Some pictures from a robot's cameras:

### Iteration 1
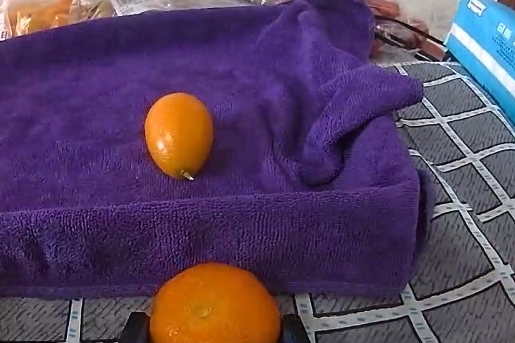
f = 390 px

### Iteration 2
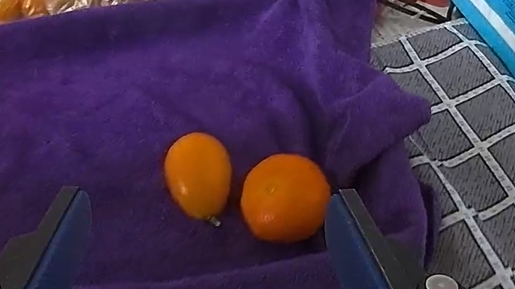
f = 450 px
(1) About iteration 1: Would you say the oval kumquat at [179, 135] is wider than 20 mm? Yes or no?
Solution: yes
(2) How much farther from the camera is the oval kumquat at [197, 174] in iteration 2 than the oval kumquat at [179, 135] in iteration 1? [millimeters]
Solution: 39 mm
